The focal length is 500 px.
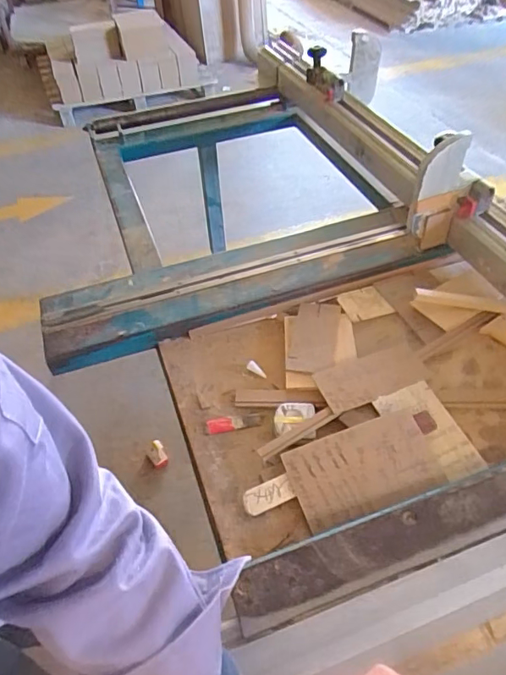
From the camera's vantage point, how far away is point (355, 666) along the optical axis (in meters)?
0.449

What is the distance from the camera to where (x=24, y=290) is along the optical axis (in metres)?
1.972

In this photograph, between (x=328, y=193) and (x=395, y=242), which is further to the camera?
(x=328, y=193)

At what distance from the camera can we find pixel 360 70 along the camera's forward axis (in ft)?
3.806

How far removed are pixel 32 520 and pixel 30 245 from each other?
199.5cm

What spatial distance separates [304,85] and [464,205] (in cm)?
62.4

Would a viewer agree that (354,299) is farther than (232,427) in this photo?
Yes

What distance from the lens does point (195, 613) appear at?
36.7 cm

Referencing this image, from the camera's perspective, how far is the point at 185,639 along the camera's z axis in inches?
14.02

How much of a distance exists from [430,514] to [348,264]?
44.4cm

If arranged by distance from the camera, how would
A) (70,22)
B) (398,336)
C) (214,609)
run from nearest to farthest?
(214,609), (398,336), (70,22)

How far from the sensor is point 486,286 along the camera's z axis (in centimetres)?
78.3

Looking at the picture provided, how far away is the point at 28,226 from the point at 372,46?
62.15 inches

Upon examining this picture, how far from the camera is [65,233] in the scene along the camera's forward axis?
214.8 cm

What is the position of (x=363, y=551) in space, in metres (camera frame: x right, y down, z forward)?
(0.113, 0.219, 0.514)

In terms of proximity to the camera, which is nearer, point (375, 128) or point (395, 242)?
point (395, 242)

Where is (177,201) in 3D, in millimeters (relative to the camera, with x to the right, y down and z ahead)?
(-355, -637, 2354)

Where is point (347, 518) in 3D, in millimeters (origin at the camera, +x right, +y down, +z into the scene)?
(107, 205, 567)

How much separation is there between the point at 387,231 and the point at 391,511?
52.0 cm

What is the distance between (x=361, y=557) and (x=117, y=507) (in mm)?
271

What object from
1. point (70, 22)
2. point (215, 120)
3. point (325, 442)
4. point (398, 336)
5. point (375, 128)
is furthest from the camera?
point (70, 22)

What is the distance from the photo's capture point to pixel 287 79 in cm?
129.4

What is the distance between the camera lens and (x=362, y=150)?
3.392 feet
